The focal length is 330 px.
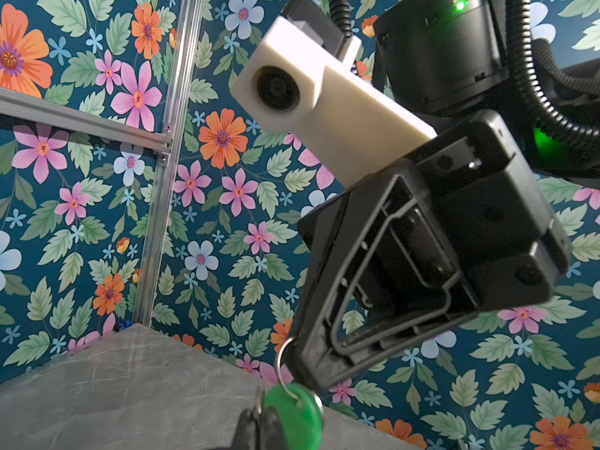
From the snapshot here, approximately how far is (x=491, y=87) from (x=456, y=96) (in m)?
0.017

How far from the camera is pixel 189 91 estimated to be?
0.744 m

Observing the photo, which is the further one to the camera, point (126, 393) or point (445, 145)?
point (126, 393)

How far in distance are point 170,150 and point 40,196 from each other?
0.299 meters

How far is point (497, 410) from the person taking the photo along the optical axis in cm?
65.0

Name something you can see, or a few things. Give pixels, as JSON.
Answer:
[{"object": "keyring", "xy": [298, 425]}]

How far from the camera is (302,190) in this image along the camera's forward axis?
2.300 ft

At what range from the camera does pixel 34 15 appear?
421 millimetres

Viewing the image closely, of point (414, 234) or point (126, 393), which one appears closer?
point (414, 234)

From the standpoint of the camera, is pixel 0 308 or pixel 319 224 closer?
pixel 319 224

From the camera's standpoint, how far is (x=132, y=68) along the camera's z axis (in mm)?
606

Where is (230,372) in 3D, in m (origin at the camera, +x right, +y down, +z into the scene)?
(-0.143, 0.280, 0.658)

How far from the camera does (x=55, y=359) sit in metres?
0.554

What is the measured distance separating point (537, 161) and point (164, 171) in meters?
0.697

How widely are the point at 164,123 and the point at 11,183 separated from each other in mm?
344

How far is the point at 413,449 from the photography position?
0.606m

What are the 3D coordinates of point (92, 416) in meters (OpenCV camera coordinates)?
(-0.305, 0.263, 0.451)

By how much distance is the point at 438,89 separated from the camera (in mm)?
198
